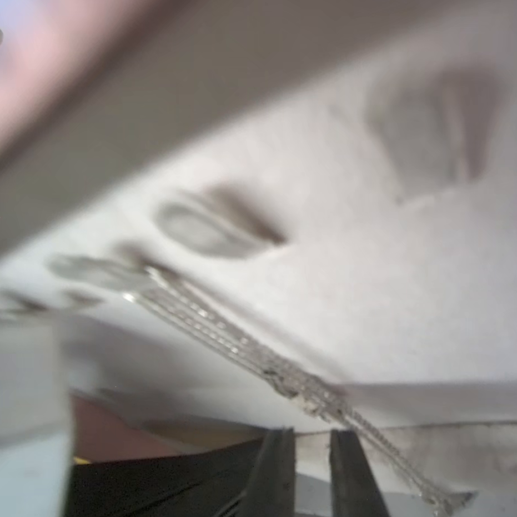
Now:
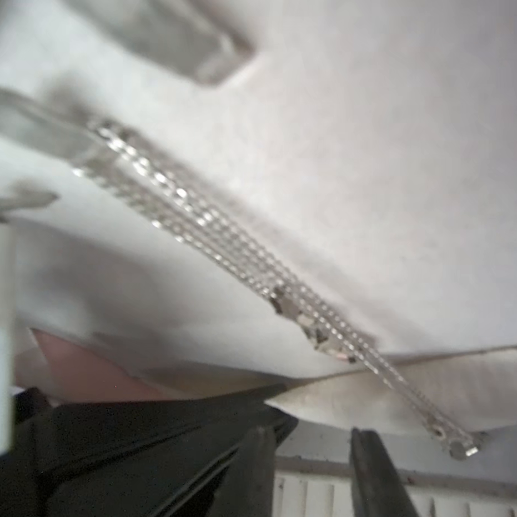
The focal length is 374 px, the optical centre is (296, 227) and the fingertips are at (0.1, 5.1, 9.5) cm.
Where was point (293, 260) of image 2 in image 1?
[299, 354]
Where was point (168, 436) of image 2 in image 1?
[173, 493]
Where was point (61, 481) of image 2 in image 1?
out of view
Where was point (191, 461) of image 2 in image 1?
[198, 514]
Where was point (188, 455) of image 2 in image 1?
[194, 509]
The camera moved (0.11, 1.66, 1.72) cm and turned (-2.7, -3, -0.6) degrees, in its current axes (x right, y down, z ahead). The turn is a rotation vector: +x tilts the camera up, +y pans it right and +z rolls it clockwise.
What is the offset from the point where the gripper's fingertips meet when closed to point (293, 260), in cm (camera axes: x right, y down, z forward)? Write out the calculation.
Match in image 1: (299, 354)
Lens distortion: small, but non-square pixels can throw off triangulation
Estimated depth ~ 8.3 cm
Right of the camera = (x - centre x) * depth / focal length = (293 - 296) * 8.3 / 374 = -0.1 cm
Down from the camera = (y - centre y) * depth / focal length = (260 - 227) * 8.3 / 374 = 0.7 cm
Offset = (right, down, depth) - fingertips = (-0.1, 0.7, 8.3) - (0.1, 5.1, 9.5) = (-0.2, -4.4, -1.2) cm
Is that point where the fingertips would close? no
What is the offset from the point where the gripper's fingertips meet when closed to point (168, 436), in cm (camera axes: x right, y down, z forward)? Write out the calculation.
Match in image 1: (173, 493)
Lens distortion: small, but non-square pixels can throw off triangulation
Estimated depth ~ 13.3 cm
Right of the camera ~ -4.6 cm
Down from the camera ~ 7.0 cm
Offset = (right, down, depth) - fingertips = (-4.6, 7.0, 13.3) - (0.1, 5.1, 9.5) = (-4.7, 1.9, 3.8) cm
Is that point where the fingertips would close? no
